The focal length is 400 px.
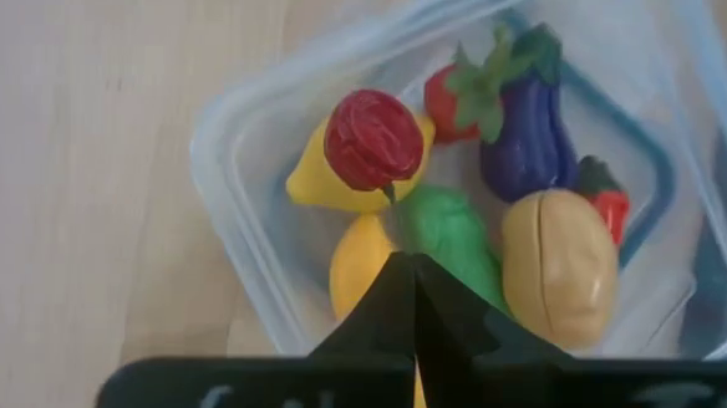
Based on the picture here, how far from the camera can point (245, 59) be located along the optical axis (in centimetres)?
18.8

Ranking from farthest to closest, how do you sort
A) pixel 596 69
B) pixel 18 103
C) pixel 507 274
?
pixel 596 69, pixel 18 103, pixel 507 274

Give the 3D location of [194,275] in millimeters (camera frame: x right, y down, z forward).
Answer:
(-81, 34, 191)

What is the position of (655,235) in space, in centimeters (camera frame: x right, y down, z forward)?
(16.1, 1.8, 21.9)

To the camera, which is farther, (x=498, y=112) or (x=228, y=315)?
(x=228, y=315)

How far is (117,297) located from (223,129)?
9.4 cm

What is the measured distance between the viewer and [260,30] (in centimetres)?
18.8

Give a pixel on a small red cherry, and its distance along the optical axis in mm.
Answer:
(372, 142), 102 mm

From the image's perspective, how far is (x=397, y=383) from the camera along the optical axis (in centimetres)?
3.3

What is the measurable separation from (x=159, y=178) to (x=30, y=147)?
5.7cm

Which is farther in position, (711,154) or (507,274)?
(711,154)

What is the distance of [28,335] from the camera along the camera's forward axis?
7.17 inches

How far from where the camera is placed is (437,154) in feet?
0.650

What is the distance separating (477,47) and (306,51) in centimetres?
8.5

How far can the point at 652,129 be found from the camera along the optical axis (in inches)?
8.51

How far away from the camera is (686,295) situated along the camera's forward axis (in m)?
0.222

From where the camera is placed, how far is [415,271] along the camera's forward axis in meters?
0.086

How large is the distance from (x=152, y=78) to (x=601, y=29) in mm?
227
